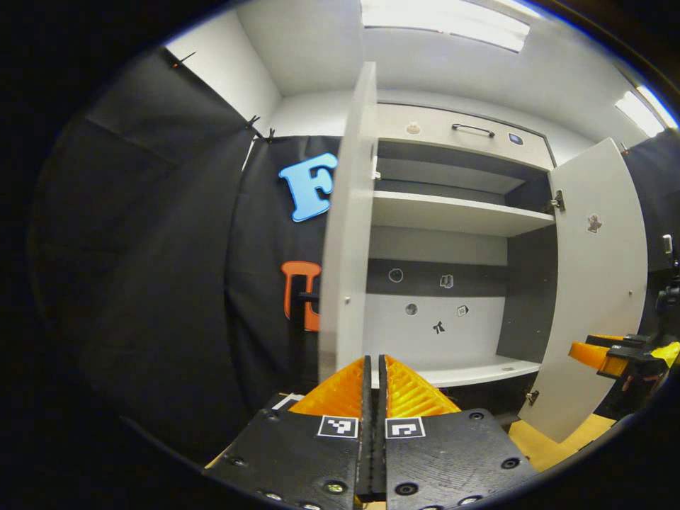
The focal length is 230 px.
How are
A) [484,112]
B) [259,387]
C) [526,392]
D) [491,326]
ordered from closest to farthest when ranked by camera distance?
[526,392] < [491,326] < [259,387] < [484,112]

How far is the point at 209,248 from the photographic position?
0.711 meters

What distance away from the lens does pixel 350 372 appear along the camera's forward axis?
115 millimetres

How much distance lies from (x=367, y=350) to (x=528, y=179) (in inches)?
31.08

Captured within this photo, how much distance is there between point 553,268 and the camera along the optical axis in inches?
14.76

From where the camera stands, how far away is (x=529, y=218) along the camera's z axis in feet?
1.298

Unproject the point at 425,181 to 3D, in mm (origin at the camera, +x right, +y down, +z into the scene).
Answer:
(262, -268, 648)

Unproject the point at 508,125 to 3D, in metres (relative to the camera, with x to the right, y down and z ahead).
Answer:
(0.429, -0.413, 0.390)

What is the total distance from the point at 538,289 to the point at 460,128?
21.02 inches

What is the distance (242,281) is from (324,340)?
0.772 metres

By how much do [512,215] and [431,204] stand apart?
21.1 cm

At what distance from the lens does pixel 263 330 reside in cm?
82.3

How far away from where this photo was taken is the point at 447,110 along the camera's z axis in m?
0.424

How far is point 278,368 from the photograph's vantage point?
807 millimetres

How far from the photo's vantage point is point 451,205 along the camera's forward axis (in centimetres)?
40.5

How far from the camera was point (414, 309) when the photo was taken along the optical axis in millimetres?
669

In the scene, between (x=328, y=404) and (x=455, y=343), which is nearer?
(x=328, y=404)

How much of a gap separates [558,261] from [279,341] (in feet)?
3.183

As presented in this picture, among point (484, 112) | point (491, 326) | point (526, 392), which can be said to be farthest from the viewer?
point (484, 112)

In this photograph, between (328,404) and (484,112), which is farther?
(484,112)

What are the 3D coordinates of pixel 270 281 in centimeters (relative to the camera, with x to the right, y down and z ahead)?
(-27.6, 11.5, 85.3)

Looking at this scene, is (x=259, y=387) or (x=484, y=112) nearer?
(x=259, y=387)

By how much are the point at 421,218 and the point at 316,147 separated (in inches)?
26.65
